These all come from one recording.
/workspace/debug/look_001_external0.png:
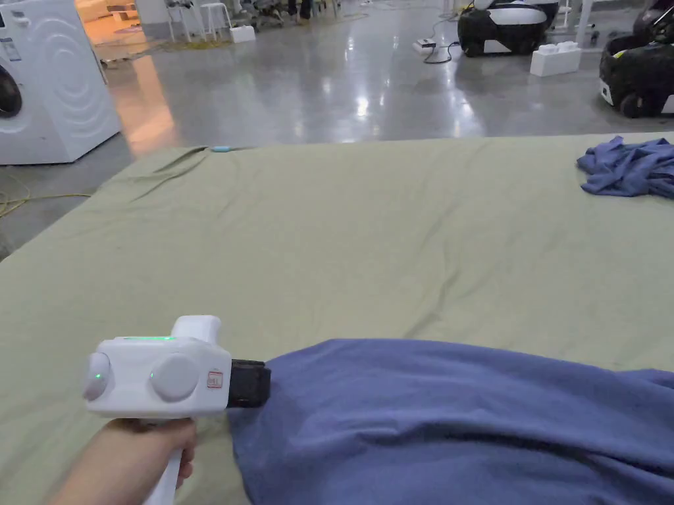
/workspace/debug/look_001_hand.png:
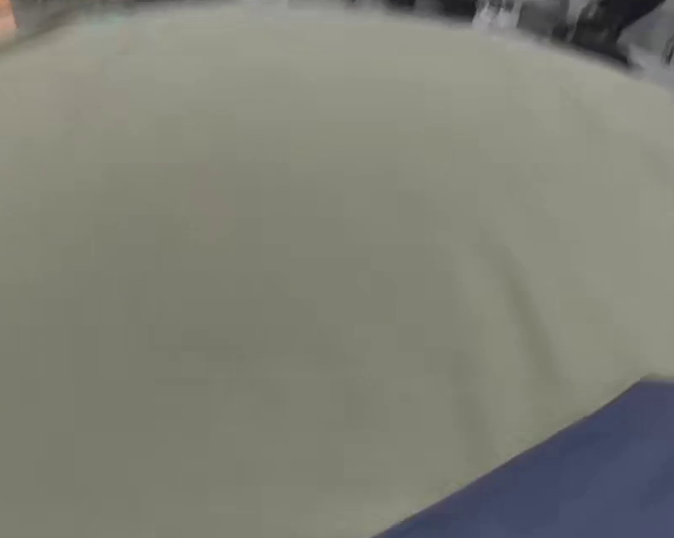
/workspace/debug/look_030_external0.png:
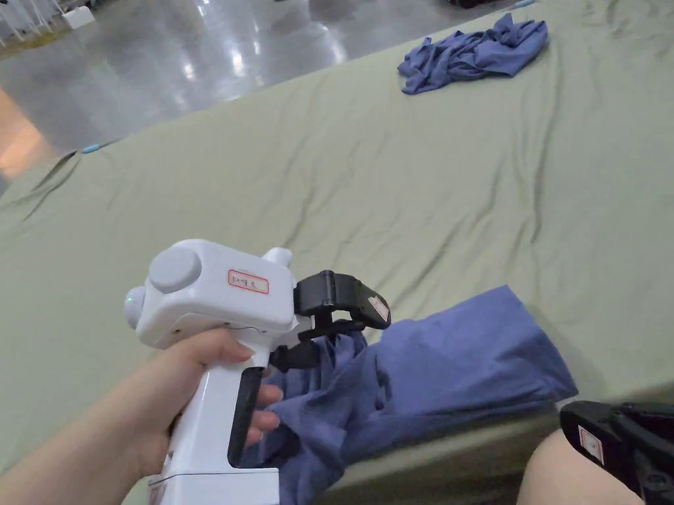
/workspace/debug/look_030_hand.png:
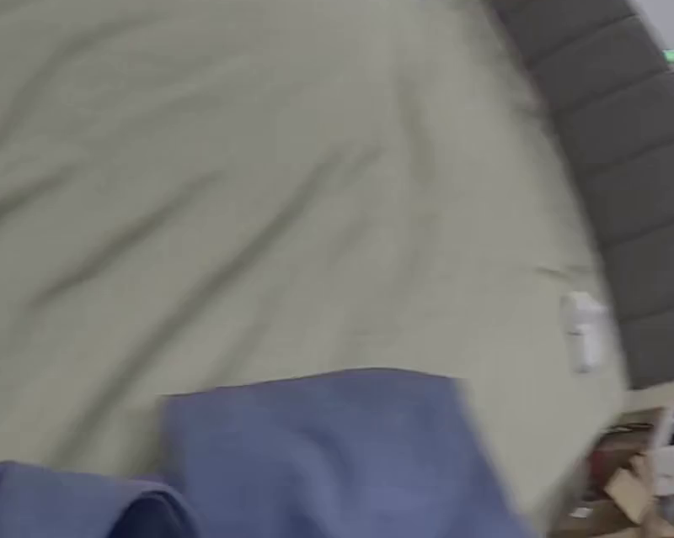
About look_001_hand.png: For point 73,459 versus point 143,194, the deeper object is point 143,194.
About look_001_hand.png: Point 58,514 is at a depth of 10 cm.
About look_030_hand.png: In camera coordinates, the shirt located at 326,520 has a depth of 17 cm.
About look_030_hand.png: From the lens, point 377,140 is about 43 cm away.
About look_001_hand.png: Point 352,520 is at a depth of 11 cm.
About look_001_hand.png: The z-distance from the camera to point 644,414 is 14 cm.
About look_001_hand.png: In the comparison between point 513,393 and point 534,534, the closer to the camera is point 534,534.
